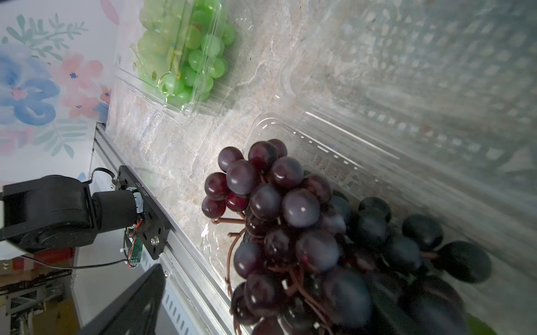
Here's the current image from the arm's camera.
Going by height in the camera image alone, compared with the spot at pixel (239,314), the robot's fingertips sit higher.
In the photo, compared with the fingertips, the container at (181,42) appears higher.
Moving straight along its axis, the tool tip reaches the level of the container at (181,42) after 0.158 meters.
